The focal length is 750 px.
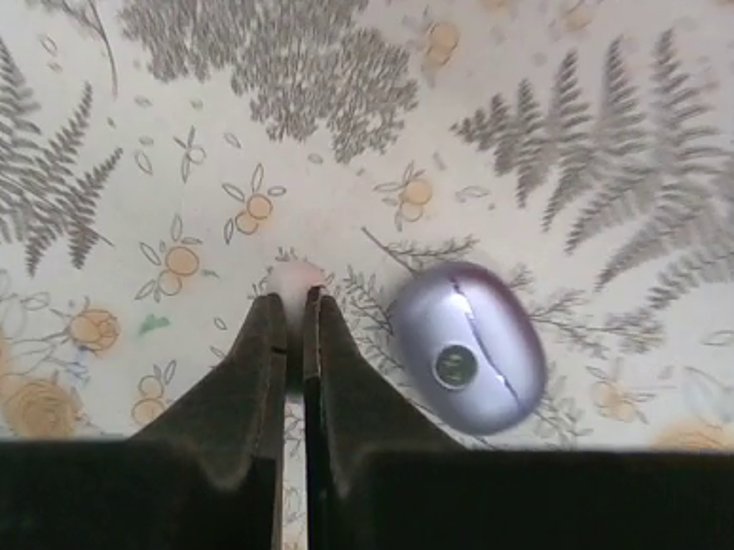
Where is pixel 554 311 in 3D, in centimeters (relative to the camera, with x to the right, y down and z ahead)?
(7.1, 1.4, 29.3)

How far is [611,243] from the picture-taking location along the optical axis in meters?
0.292

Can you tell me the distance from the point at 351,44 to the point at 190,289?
0.370ft

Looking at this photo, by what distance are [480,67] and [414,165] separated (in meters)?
0.045

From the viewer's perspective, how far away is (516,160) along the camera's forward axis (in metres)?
0.287

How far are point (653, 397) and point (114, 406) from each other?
208 millimetres

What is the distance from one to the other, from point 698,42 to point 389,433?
25.9cm

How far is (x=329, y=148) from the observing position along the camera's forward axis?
0.284 meters

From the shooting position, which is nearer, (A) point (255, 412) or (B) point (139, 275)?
(A) point (255, 412)

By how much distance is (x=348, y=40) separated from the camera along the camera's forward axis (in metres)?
0.280

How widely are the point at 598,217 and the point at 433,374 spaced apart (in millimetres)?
90

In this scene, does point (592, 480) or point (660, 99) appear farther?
point (660, 99)

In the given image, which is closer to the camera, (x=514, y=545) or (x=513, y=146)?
(x=514, y=545)

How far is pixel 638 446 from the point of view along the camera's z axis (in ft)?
0.983

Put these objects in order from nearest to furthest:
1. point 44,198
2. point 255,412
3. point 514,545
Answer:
point 514,545, point 255,412, point 44,198

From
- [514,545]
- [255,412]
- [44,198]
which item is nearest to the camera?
[514,545]

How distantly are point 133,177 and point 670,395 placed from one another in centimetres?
22.3

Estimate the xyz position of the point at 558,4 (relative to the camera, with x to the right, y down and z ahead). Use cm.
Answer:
(7.3, -10.3, 28.2)

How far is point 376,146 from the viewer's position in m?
0.284

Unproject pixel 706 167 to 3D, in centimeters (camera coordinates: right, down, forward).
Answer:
(12.9, -4.1, 29.1)

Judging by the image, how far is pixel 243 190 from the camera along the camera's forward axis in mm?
284

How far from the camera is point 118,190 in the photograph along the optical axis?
281mm

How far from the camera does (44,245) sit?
28.2cm
